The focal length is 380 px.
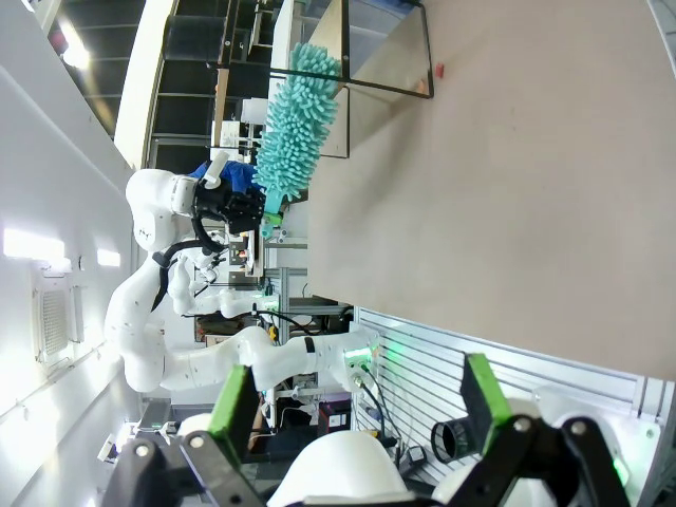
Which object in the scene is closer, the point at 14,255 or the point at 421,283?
the point at 421,283

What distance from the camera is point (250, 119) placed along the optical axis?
5.005 metres

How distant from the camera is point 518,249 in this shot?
0.416m

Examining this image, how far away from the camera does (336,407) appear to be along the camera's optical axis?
2433mm

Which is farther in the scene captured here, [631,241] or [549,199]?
[549,199]

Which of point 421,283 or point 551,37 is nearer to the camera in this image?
point 551,37

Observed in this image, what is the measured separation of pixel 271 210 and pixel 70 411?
315.0cm

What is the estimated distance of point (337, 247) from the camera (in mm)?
1029

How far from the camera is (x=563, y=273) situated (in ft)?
1.146

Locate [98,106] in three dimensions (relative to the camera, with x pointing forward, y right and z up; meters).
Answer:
(4.700, -3.687, 2.380)

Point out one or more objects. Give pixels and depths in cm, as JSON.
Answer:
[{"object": "shelf", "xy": [392, 53], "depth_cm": 70.7}, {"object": "duster", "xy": [297, 120], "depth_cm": 58.8}]

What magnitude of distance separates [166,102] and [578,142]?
6.191 meters

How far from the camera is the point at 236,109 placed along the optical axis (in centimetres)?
498.8

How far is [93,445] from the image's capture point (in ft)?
9.849

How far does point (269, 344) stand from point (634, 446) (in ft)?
2.952

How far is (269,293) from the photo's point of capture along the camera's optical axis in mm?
2863

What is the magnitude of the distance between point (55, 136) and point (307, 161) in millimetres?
2925

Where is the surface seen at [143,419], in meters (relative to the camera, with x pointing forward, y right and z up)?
(4.852, -2.933, -2.382)
